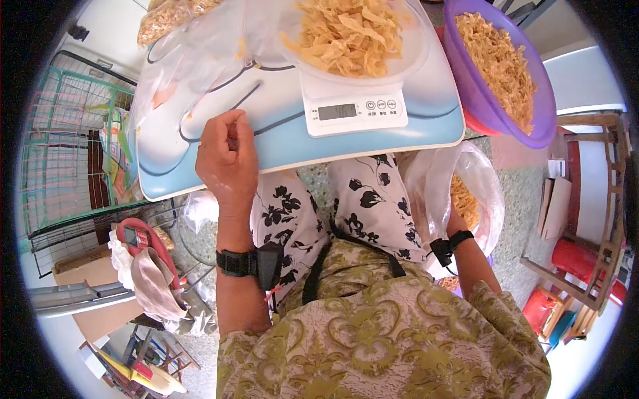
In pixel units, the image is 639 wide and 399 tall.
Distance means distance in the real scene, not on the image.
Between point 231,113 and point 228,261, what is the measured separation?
0.192 m

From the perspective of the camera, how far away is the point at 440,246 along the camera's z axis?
0.410m

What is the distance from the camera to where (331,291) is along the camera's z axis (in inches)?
11.31

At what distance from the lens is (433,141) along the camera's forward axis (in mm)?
271

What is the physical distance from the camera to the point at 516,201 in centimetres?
81.2

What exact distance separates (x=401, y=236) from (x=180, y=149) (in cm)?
41.3

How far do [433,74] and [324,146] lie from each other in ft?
0.709

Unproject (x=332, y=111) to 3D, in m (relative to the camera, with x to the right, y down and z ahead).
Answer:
(0.006, -0.112, 0.243)

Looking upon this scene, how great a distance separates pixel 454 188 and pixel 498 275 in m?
0.906

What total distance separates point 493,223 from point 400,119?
0.390 meters

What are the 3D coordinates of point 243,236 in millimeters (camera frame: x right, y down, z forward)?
(-112, 48, 252)

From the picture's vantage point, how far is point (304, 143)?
0.863 ft

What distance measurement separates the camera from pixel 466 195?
1.816ft

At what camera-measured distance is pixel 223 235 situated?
249mm

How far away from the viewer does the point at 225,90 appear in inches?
9.69

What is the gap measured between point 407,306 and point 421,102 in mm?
276

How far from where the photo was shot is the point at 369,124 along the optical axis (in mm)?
248

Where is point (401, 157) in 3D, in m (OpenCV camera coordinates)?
(0.252, -0.146, 0.666)
